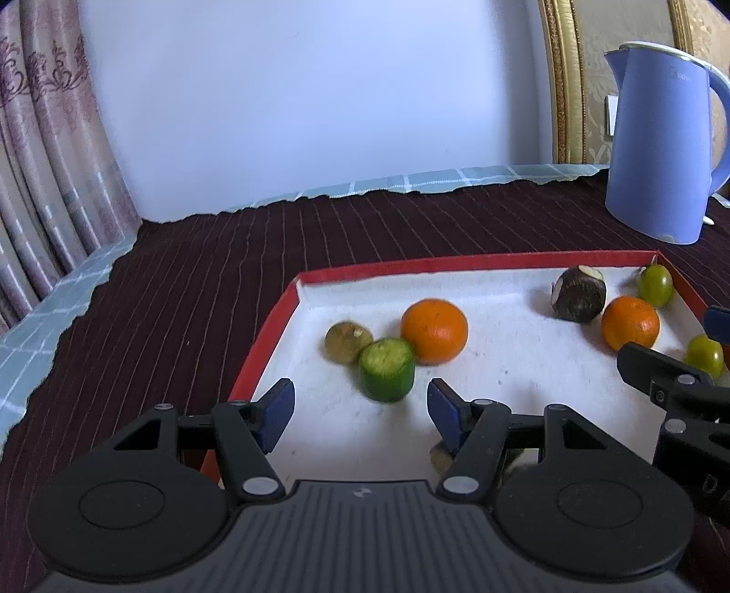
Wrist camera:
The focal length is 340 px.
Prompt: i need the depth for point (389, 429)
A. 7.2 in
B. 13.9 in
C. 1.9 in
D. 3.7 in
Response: A.

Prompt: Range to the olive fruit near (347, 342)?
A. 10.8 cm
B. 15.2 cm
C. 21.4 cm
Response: C.

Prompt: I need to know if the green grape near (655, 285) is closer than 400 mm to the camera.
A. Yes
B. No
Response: A.

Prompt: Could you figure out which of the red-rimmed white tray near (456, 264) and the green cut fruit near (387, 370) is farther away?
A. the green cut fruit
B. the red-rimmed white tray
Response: B.

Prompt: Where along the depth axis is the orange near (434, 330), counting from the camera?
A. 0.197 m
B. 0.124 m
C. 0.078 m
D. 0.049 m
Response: A.

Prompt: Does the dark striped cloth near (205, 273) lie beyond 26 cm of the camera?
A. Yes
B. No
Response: A.

